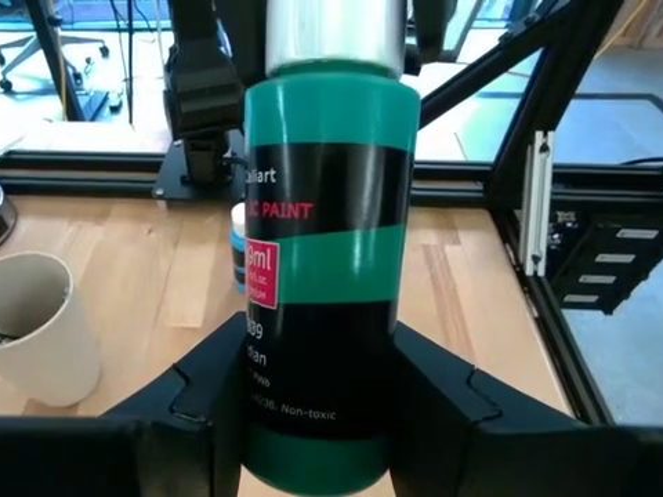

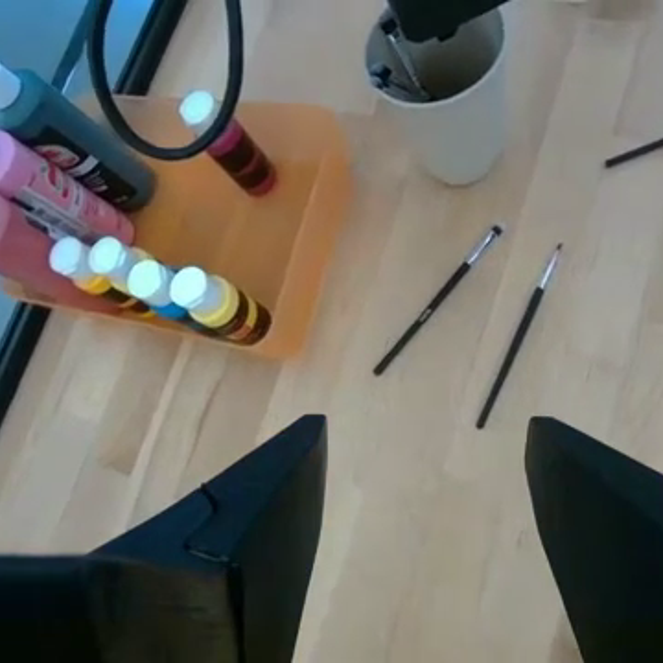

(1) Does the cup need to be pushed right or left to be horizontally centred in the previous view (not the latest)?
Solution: Right
